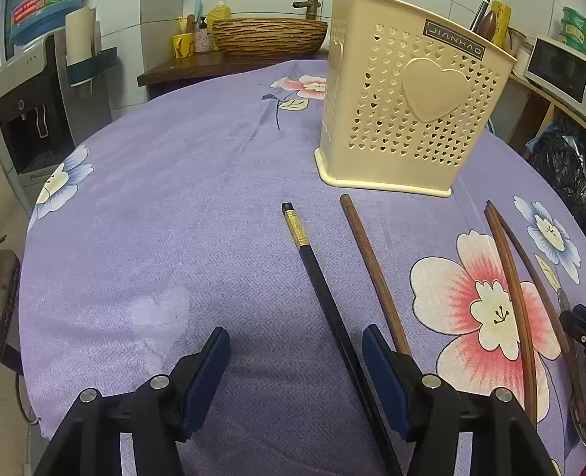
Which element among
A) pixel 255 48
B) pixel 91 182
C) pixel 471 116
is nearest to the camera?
pixel 471 116

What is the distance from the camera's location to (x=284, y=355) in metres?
0.118

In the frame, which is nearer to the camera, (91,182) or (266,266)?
(266,266)

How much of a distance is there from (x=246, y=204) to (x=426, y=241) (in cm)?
13.6

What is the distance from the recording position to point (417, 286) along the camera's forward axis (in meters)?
0.152

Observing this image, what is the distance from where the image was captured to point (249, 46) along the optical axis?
63.0 cm

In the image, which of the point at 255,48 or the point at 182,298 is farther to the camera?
the point at 255,48

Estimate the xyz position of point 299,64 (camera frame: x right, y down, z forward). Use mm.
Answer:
(13, -375, 480)

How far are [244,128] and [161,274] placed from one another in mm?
194

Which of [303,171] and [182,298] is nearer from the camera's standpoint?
[182,298]

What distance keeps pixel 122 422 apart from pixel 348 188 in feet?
0.692

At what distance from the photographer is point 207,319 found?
12.7cm

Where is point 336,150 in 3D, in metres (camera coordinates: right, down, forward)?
(0.033, -0.067, 0.193)

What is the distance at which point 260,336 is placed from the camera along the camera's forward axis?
123 millimetres

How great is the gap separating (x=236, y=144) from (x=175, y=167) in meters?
0.065

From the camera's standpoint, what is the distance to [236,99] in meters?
0.342

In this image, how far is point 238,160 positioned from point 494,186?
308 millimetres

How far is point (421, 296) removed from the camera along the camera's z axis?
14.7 centimetres

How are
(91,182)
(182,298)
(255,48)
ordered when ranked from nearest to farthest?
(182,298) < (91,182) < (255,48)

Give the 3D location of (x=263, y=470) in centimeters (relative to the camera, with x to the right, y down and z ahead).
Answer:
(-1.3, 9.7, 7.9)

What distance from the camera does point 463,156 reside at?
0.191 m

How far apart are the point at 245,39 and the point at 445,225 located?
0.758 m

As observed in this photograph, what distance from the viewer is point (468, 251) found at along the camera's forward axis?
17.8cm
